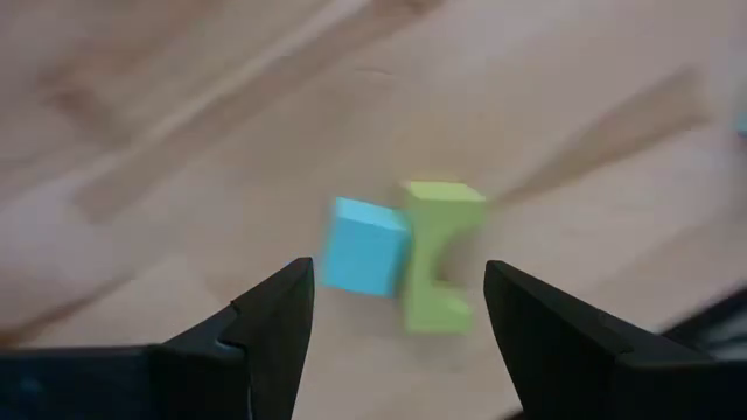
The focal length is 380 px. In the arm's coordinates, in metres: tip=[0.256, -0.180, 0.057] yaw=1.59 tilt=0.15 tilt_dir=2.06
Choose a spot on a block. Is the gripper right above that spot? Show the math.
Block: pixel (369, 231)
Going straight down, the gripper lands at: (387, 230)
Gap right in the picture ≈ -0.007 m
Gap up in the picture ≈ -0.001 m
Picture right, in the arm's axes = (cos(yaw), sin(yaw)) = (cos(1.59), sin(1.59)) = (-0.019, 1.000)
Picture up, in the arm's axes = (-sin(yaw), cos(yaw)) = (-1.000, -0.019)
Move = gap right · picture right + gap up · picture up = -0.007 · (-0.019, 1.000) + (-0.001) · (-1.000, -0.019) = (0.001, -0.007) m
New position = tip + move = (0.256, -0.180) + (0.001, -0.007) = (0.257, -0.187) m
Length of the move = √(0.001² + (-0.007)²) = 0.007 m
Lined up (within 0.02 m)? 0.007 < 0.02, so yes
